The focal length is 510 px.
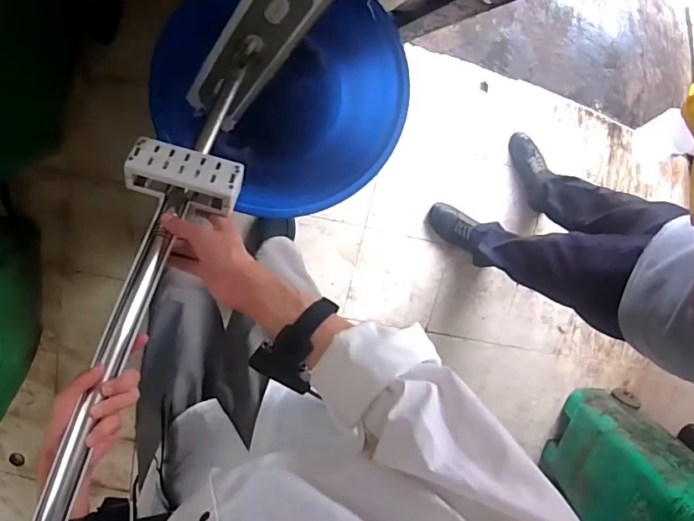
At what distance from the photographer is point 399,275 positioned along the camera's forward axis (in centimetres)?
169.5

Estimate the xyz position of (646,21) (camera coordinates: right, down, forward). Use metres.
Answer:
(1.293, -0.967, 1.694)

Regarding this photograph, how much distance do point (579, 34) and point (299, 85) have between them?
3.506 ft

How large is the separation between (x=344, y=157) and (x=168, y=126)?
39.5 centimetres

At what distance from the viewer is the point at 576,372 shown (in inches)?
76.80

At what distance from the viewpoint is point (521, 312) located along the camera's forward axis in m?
1.78

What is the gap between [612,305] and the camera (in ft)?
3.30

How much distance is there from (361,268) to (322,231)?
0.17 meters

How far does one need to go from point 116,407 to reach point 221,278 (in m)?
0.17

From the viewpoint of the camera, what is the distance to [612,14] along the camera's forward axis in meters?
1.63

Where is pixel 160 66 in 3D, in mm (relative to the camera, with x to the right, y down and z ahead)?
(-336, -370, 868)

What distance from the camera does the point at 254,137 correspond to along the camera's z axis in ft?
4.47

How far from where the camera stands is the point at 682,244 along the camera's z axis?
801 millimetres

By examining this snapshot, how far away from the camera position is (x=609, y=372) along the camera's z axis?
2.02 m

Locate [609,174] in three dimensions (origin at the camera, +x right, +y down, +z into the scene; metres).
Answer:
(1.008, -0.323, 1.745)

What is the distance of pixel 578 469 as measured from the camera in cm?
169.0
